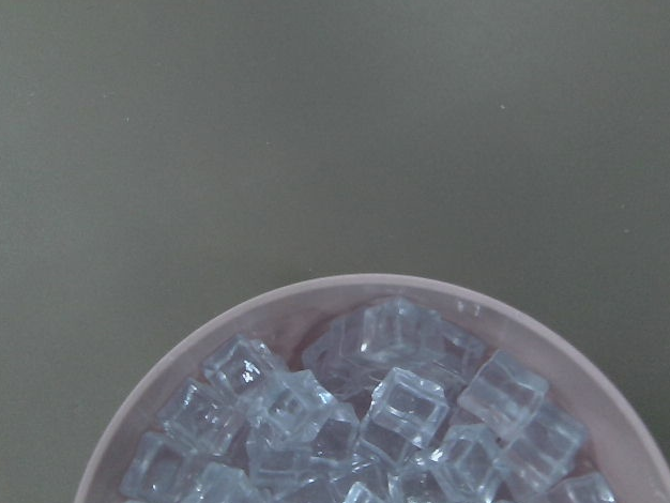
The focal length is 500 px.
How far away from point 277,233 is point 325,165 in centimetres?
4.6

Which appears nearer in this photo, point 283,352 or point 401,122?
point 283,352

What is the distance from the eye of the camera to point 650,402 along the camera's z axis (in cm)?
25.2

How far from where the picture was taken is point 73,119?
0.284 m

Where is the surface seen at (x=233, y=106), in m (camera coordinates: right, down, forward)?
(-0.057, -0.082, 0.282)

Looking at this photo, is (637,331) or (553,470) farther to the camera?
(637,331)

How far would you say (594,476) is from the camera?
7.57 inches

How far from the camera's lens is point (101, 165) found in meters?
0.279

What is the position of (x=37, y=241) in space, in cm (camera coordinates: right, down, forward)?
(-16.4, -0.6, 27.4)

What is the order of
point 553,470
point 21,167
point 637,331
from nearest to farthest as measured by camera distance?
point 553,470
point 637,331
point 21,167

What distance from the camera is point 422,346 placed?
0.619 ft

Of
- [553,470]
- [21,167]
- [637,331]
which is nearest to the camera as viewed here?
[553,470]

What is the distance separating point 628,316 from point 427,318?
5.37 inches

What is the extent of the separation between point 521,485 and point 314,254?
144 mm

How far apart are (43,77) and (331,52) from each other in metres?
0.167

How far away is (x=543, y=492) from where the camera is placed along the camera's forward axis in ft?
0.636

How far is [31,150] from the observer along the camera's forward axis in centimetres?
28.2

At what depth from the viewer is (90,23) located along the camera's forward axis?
292mm

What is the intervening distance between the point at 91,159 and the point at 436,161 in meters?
0.192

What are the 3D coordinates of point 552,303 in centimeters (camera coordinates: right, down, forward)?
(11.4, 2.7, 26.1)

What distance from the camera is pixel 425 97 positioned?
10.98 inches

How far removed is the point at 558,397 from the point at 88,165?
0.861 ft
